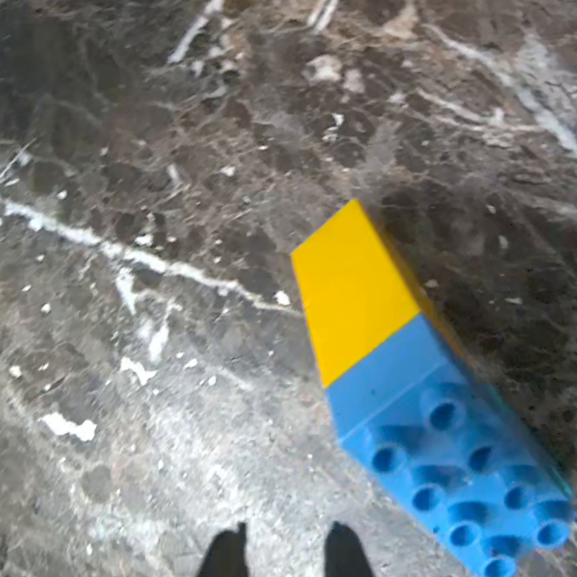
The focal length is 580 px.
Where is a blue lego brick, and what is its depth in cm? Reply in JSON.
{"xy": [428, 428], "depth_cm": 13.0}
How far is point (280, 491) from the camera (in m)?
0.23
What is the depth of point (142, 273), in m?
0.27
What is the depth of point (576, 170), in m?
0.21
